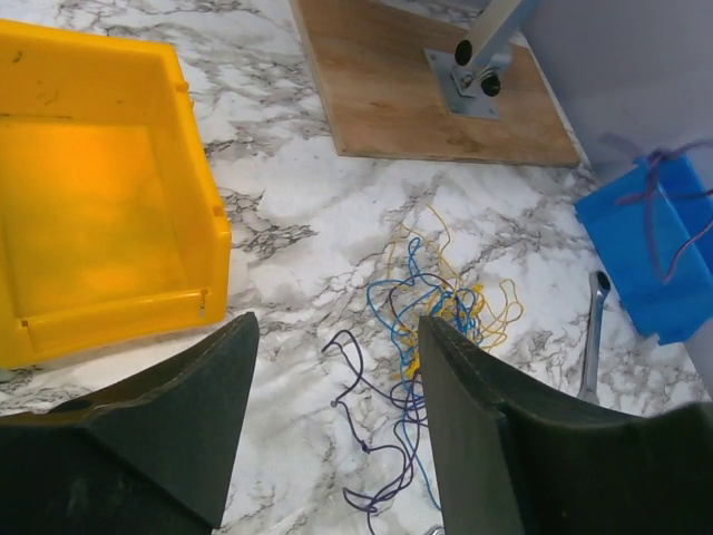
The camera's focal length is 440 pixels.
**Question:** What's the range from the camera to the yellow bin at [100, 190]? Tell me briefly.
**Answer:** The camera sees the yellow bin at [100, 190] at a depth of 11.9 in.

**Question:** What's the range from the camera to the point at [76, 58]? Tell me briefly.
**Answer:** The camera sees the point at [76, 58] at a depth of 10.2 in.

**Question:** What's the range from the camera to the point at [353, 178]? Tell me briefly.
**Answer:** The camera sees the point at [353, 178] at a depth of 17.1 in.

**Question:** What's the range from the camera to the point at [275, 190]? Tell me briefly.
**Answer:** The camera sees the point at [275, 190] at a depth of 15.1 in.

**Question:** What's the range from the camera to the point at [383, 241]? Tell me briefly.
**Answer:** The camera sees the point at [383, 241] at a depth of 16.7 in.

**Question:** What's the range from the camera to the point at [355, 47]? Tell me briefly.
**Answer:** The camera sees the point at [355, 47] at a depth of 19.3 in.

